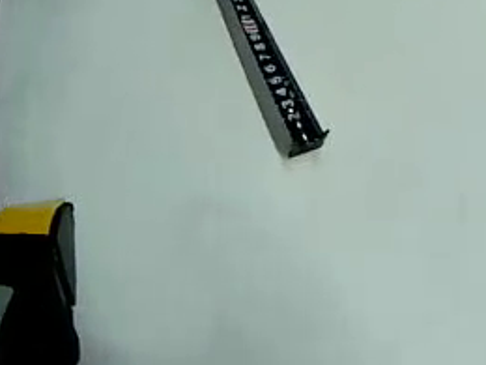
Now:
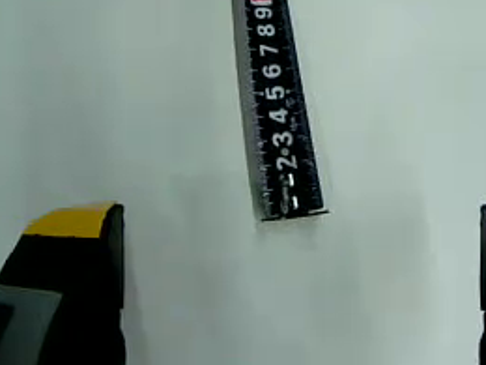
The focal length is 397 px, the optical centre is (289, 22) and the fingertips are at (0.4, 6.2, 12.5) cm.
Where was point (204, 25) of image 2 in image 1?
[208, 60]
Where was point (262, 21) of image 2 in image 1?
[256, 42]
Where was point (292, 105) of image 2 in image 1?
[288, 85]
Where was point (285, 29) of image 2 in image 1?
[270, 44]
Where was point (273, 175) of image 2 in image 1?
[289, 123]
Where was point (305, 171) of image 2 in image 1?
[306, 117]
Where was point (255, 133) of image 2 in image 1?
[271, 104]
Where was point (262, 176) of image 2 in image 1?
[283, 126]
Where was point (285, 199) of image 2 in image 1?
[299, 137]
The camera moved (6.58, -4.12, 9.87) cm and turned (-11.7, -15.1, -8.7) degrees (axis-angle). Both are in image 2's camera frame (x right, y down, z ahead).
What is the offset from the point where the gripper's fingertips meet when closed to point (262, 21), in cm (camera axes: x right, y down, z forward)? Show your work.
Same point in image 1: (256, 42)
Lens distortion: small
With the camera's turn undone = (256, 42) rotated by (11.7, 15.1, 8.7) degrees = (365, -37)
Shift in x = 365 - 262 = 103 px
Pixels from centre = 365 - 289 = 76 px
Depth = (focal length · move right - pixels from centre · move ahead) / shift = (397 · 6.58 - 76 · 9.87) / 103 = (2612.26 - 750.12) / 103 = 1862.14 / 103 = 18.1 cm
Right of the camera = (x - centre x) · depth / focal length = (262 - 289) · 18.1 / 397 = -1.2 cm
Down from the camera = (y - centre y) · depth / focal length = (21 - 22) · 18.1 / 397 = 0.0 cm
From the fingertips = (right, down, depth) - fingertips = (-1.2, 0.0, 18.1) - (0.4, 6.2, 12.5) = (-1.6, -6.2, 5.6) cm
Would the fingertips close on that exact spot? no
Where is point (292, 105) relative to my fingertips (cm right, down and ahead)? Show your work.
Same point in image 1: (288, 85)
Lens distortion: small
With the camera's turn undone = (288, 85) rotated by (11.7, 15.1, 8.7) degrees = (391, 11)
Shift in x = 391 - 292 = 99 px
Pixels from centre = 391 - 289 = 102 px
Depth = (focal length · move right - pixels from centre · move ahead) / shift = (397 · 6.58 - 102 · 9.87) / 99 = (2612.26 - 1006.74) / 99 = 1605.52 / 99 = 16.2 cm
Right of the camera = (x - centre x) · depth / focal length = (292 - 289) · 16.2 / 397 = 0.1 cm
Down from the camera = (y - centre y) · depth / focal length = (105 - 22) · 16.2 / 397 = 3.4 cm
From the fingertips = (right, down, depth) - fingertips = (0.1, 3.4, 16.2) - (0.4, 6.2, 12.5) = (-0.3, -2.8, 3.7) cm
Would the fingertips close on that exact spot? no
